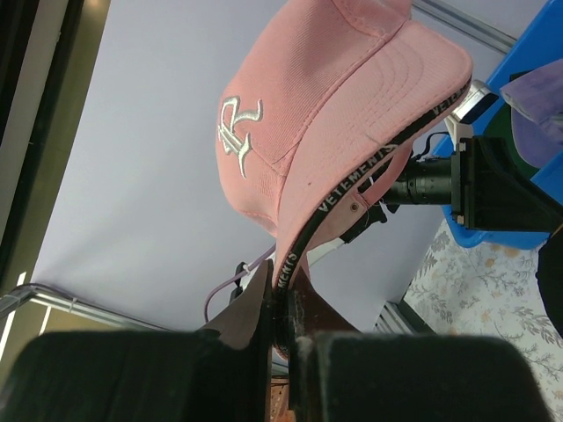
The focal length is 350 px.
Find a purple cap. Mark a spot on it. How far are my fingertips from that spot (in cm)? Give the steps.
Where the fingertips would meet: pixel (282, 258), depth ~ 14.9 cm
Purple cap: pixel (534, 96), depth ~ 55.3 cm
Forward = object depth - fingertip depth = 55.3 - 14.9 = 40.4 cm
Right of the fingertips ~ 40.6 cm
Down from the fingertips ~ -21.2 cm
Total distance = sqrt(forward**2 + right**2 + down**2) = sqrt(40.4**2 + 40.6**2 + (-21.2)**2) = 61.1 cm
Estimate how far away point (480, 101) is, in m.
0.37
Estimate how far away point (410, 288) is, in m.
0.90
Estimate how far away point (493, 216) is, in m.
0.37
